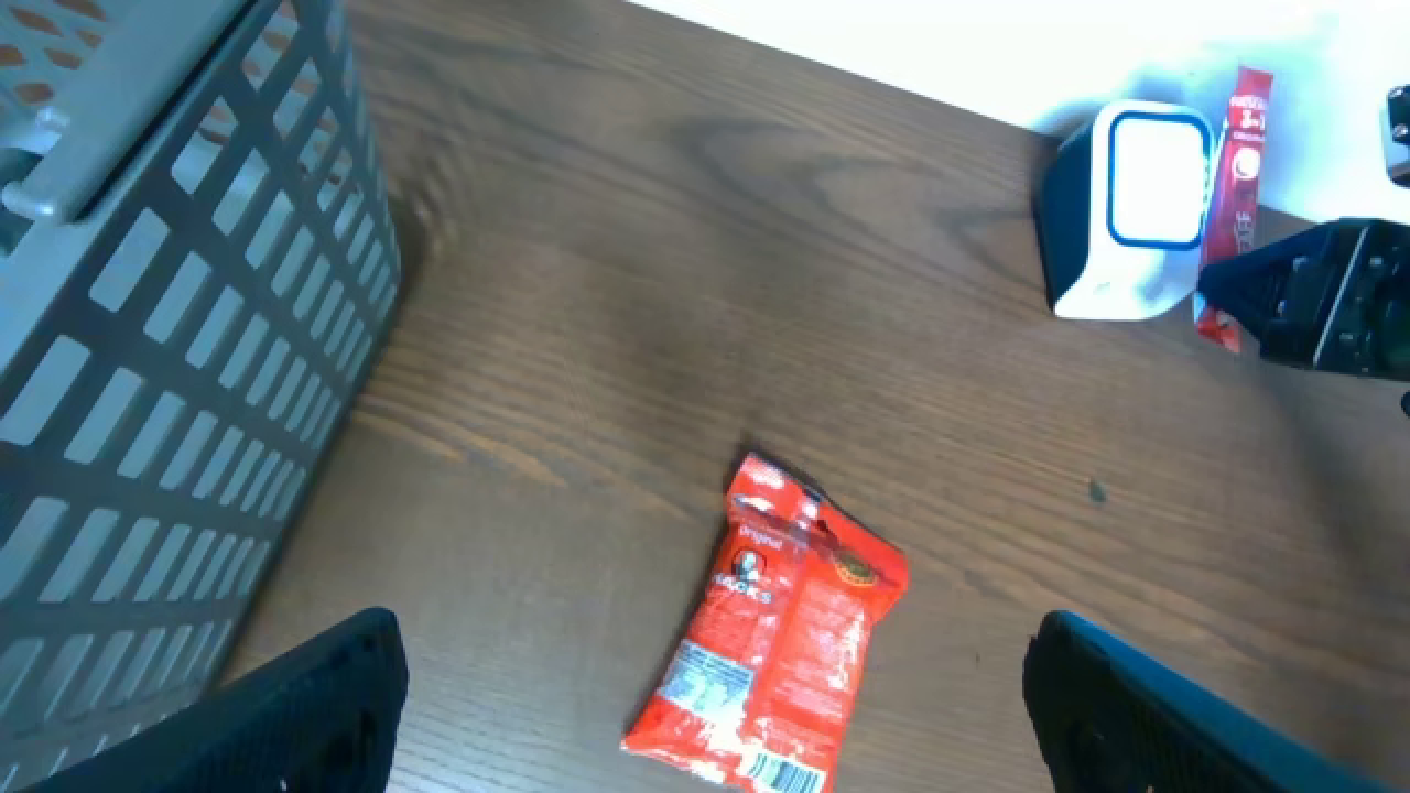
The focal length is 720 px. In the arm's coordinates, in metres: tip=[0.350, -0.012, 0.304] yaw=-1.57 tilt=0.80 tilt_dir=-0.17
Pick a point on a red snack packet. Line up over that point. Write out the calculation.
Red snack packet: pixel (745, 714)
Going straight down, the gripper lands at: (602, 642)
Offset right in the picture ≈ 0.072 m
Offset up in the picture ≈ -0.033 m
Picture right, in the arm's axes = (cos(yaw), sin(yaw)) = (cos(-1.57), sin(-1.57)) = (0.001, -1.000)
Picture up, in the arm's axes = (-sin(yaw), cos(yaw)) = (1.000, 0.001)
Move = offset right · picture right + offset up · picture up = 0.072 · (0.001, -1.000) + (-0.033) · (1.000, 0.001) = (-0.033, -0.072) m
Goal = tip + move = (0.350, -0.012) + (-0.033, -0.072) = (0.317, -0.084) m
Distance to move = √((-0.033)² + (-0.072)²) = 0.079 m
Lined up before the move (within 0.02 m)? 0.079 ≥ 0.02, so no
